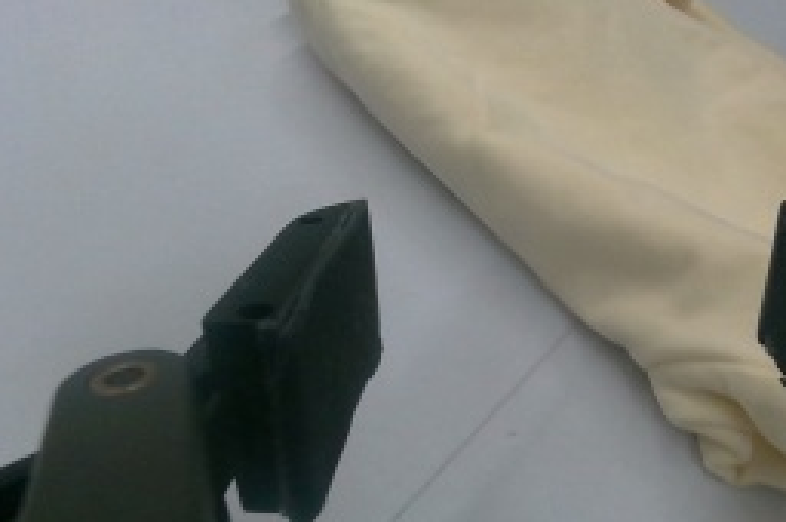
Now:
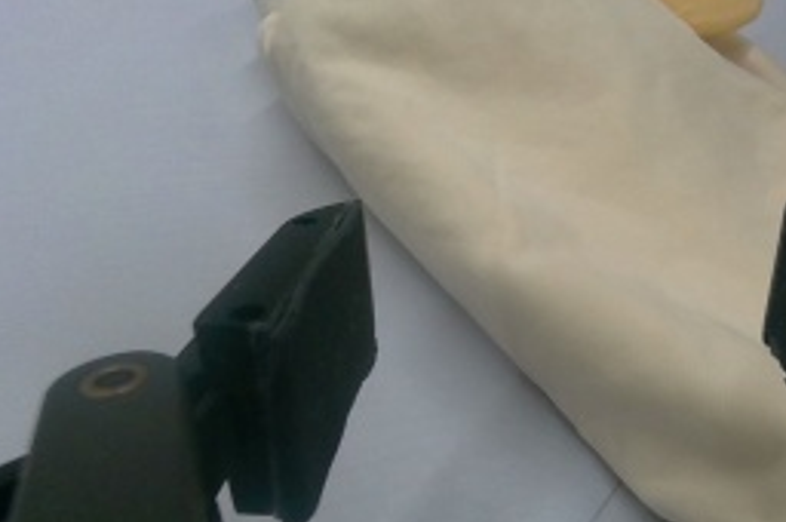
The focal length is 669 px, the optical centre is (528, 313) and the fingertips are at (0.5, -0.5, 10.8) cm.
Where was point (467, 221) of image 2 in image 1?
[451, 109]
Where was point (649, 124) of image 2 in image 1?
[601, 49]
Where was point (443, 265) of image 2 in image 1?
[432, 148]
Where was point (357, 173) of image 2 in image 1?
[365, 83]
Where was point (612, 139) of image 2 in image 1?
[570, 59]
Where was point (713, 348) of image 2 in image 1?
[640, 195]
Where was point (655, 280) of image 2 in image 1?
[602, 161]
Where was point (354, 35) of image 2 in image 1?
out of view
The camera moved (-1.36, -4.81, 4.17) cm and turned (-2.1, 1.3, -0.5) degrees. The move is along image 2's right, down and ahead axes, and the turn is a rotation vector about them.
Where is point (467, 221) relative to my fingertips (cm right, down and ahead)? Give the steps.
Same point in image 1: (451, 109)
Lens distortion: small
Corrected for the turn = (451, 109) rotated by (2.1, -1.3, 0.5) degrees = (436, 81)
Shift in y = 81 - 221 = -140 px
Pixels from centre = 81 - 313 = -232 px
Depth = (focal length * move down - pixels from centre * move ahead) / shift = (669 * (-4.81) - (-232) * 4.17) / (-140) = (-3217.89 - (-967.44)) / (-140) = -2250.45 / (-140) = 16.1 cm
Right of the camera = (x - centre x) * depth / focal length = (467 - 528) * 16.1 / 669 = -1.5 cm
Down from the camera = (y - centre y) * depth / focal length = (221 - 313) * 16.1 / 669 = -2.2 cm
Offset = (right, down, depth) - fingertips = (-1.5, -2.2, 16.1) - (0.5, -0.5, 10.8) = (-2.0, -1.7, 5.3) cm
Between the fingers? no
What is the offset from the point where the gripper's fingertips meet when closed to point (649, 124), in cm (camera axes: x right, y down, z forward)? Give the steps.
Same point in image 1: (601, 49)
Lens distortion: small
Corrected for the turn = (601, 49) rotated by (2.1, -1.3, 0.5) degrees = (589, 21)
Shift in y = 21 - 124 = -103 px
Pixels from centre = 21 - 313 = -292 px
Depth = (focal length * move down - pixels from centre * move ahead) / shift = (669 * (-4.81) - (-292) * 4.17) / (-103) = (-3217.89 - (-1217.64)) / (-103) = -2000.25 / (-103) = 19.4 cm
Right of the camera = (x - centre x) * depth / focal length = (649 - 528) * 19.4 / 669 = 3.5 cm
Down from the camera = (y - centre y) * depth / focal length = (124 - 313) * 19.4 / 669 = -5.5 cm
Offset = (right, down, depth) - fingertips = (3.5, -5.5, 19.4) - (0.5, -0.5, 10.8) = (3.0, -5.0, 8.6) cm
Between the fingers? no
